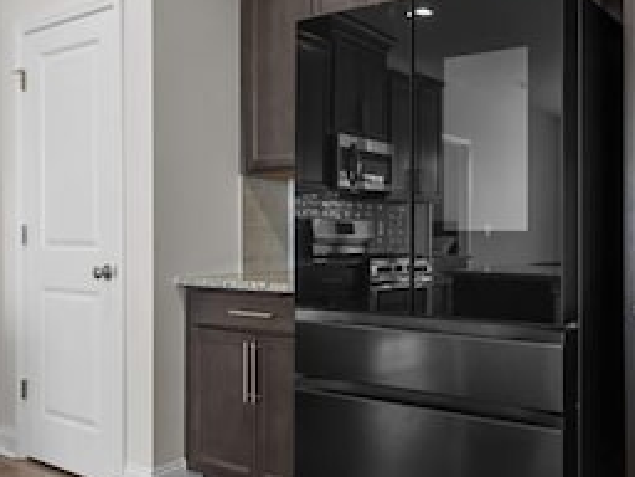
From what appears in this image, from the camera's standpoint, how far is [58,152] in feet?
12.4

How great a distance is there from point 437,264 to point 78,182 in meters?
2.19

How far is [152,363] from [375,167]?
1.61 meters

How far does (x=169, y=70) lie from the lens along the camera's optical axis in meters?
3.35

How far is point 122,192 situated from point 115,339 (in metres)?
0.65

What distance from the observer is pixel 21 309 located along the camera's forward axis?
4008mm

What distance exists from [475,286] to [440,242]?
0.54 feet

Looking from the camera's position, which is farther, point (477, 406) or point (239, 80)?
point (239, 80)

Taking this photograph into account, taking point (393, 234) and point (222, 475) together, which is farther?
point (222, 475)

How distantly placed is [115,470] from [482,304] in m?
2.18

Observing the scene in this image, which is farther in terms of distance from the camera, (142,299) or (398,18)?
(142,299)

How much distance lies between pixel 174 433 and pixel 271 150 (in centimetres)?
134

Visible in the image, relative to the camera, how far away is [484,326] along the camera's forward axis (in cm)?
195

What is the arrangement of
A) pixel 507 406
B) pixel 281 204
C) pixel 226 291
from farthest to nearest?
1. pixel 281 204
2. pixel 226 291
3. pixel 507 406

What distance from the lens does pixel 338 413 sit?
2.30 metres

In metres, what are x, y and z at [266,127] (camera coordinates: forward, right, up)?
(3.53, -0.21, 0.52)

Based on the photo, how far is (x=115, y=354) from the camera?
347 cm

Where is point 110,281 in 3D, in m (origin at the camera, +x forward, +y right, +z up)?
(3.50, -0.89, -0.19)

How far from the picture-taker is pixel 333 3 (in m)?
3.21

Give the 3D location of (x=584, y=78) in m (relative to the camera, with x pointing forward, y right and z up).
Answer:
(1.83, 0.72, 0.43)

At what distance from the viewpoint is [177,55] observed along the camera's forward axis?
11.1 feet

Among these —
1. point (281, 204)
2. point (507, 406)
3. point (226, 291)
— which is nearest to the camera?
point (507, 406)

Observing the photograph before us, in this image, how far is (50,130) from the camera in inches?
151
